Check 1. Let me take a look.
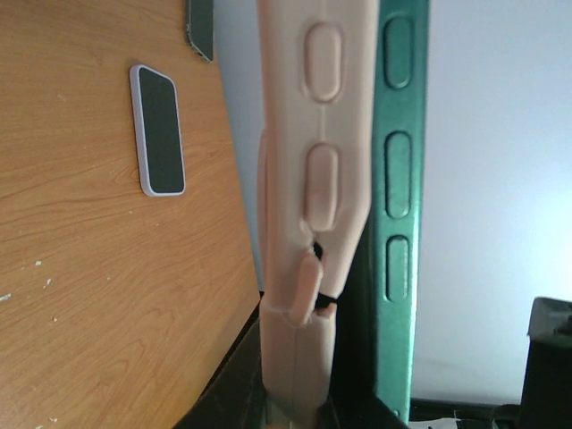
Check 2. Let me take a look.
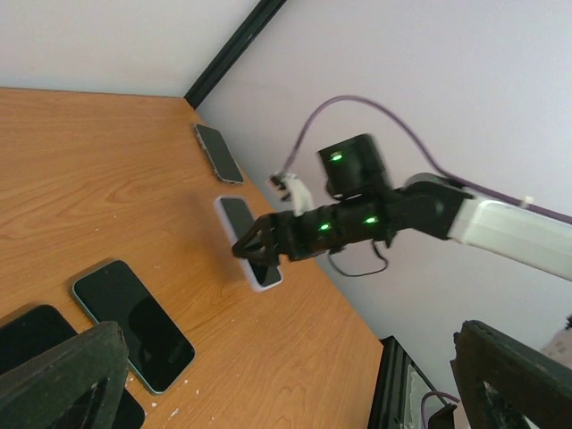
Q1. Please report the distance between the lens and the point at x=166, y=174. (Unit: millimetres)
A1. 576

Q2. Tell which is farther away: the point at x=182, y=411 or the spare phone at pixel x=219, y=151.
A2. spare phone at pixel x=219, y=151

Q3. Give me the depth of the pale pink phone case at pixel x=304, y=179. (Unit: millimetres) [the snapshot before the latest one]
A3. 47

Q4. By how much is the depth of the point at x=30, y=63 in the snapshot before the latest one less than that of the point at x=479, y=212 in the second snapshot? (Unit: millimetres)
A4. 73

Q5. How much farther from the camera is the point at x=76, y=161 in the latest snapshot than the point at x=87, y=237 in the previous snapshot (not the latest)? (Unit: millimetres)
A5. 133

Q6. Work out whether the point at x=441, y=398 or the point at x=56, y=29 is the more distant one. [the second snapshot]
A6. point at x=441, y=398

